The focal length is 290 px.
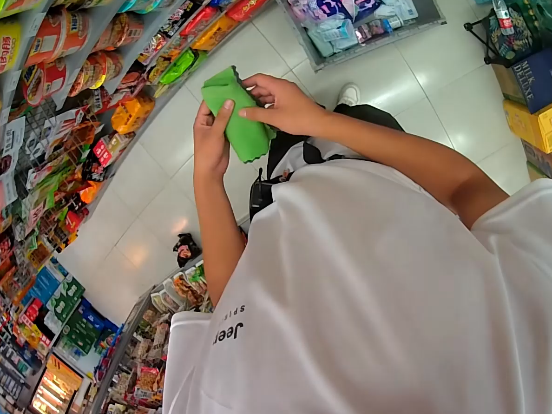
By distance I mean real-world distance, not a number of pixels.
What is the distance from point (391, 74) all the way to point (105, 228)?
7.484ft

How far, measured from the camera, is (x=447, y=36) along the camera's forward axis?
102.4 cm

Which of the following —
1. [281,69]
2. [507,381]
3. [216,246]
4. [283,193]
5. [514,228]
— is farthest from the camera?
[281,69]

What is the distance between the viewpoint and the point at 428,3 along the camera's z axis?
806mm

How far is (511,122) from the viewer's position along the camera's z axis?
1113 millimetres

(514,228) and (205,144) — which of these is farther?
(205,144)

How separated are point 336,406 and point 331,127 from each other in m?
0.330

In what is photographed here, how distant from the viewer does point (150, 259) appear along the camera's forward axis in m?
2.158

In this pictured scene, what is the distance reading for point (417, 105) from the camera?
4.133ft

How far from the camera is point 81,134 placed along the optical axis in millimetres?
1220

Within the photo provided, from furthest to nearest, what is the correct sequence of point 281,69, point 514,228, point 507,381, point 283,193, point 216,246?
point 281,69
point 216,246
point 283,193
point 514,228
point 507,381

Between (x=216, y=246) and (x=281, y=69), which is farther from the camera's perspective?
(x=281, y=69)

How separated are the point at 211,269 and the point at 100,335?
307.3cm

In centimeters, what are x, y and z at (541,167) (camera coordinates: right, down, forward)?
(141.3, -23.9, 103.5)

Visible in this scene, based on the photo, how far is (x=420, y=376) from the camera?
5.23 inches

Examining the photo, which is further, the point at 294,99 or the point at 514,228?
the point at 294,99

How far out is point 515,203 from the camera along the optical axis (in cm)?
19.9

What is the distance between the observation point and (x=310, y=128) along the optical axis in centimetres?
38.2

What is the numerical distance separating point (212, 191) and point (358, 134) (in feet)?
0.817

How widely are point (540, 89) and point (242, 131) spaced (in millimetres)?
1272

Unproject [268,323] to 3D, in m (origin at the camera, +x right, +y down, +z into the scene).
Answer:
(-0.009, 0.098, 0.230)

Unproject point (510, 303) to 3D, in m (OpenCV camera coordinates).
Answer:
(0.150, 0.064, 0.131)

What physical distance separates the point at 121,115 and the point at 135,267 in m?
1.421
